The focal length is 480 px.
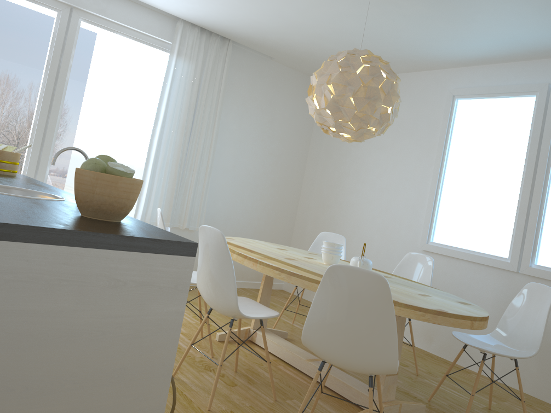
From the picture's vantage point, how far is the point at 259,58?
18.1 feet

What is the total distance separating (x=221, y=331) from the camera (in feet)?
12.8

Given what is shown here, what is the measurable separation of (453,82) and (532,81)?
0.75 m

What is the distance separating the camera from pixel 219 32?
4938 mm

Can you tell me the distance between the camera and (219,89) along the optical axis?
5178 millimetres

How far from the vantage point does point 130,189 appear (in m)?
1.47

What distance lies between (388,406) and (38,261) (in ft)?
7.44

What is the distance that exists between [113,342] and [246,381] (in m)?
1.88

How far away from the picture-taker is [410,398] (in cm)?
325

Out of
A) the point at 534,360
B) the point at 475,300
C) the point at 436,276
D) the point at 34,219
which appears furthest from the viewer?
the point at 436,276

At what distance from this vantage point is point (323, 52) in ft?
16.3

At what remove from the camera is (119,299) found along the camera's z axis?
125 cm

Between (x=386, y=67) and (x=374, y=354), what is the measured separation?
1874 millimetres

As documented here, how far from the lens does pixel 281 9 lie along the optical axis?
403 cm

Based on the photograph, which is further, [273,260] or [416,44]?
[416,44]

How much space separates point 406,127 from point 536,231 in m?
1.69

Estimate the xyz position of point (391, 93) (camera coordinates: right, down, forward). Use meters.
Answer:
(0.74, -0.73, 3.07)

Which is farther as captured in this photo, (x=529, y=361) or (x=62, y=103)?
(x=62, y=103)

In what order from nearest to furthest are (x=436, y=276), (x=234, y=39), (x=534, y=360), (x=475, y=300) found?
(x=534, y=360) → (x=475, y=300) → (x=436, y=276) → (x=234, y=39)

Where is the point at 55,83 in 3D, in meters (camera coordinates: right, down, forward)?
(-1.99, -1.11, 4.32)

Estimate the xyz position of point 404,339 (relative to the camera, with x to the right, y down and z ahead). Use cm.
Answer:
(124, 128, 474)

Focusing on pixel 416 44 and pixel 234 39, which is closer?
pixel 416 44

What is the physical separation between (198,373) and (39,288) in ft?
6.55
